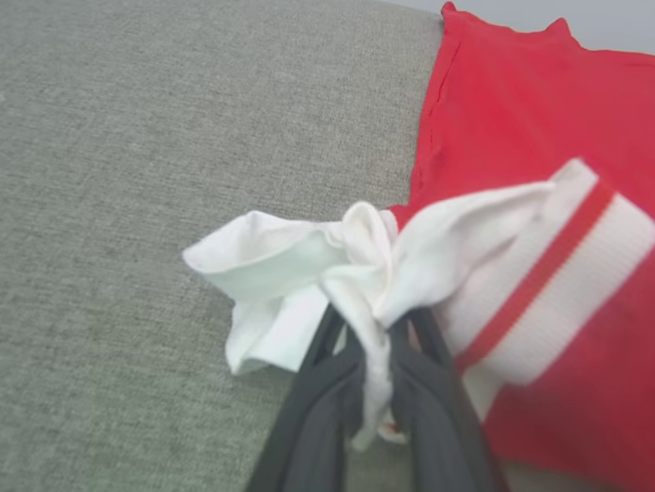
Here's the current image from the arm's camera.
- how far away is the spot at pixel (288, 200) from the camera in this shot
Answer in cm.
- 19.3 centimetres
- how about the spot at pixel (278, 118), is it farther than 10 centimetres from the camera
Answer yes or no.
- yes
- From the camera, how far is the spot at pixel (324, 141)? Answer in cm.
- 22.1 centimetres
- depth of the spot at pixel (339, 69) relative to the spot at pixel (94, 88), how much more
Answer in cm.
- 3.7 centimetres
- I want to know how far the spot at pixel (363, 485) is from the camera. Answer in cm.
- 13.0 centimetres
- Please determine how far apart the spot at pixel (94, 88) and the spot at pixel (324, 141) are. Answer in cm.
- 10.9 centimetres
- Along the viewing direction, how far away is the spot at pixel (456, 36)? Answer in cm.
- 32.7 centimetres
